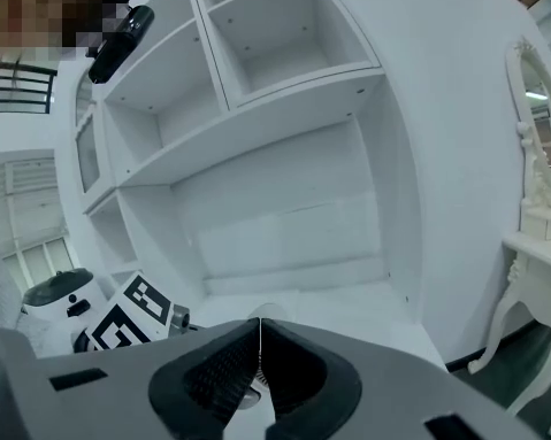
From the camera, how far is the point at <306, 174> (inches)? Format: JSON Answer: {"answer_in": 21}
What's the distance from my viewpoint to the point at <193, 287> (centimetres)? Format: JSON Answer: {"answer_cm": 62}
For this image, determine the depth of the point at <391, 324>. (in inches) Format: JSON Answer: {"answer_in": 13}
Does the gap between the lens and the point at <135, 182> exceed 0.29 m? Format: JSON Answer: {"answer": true}
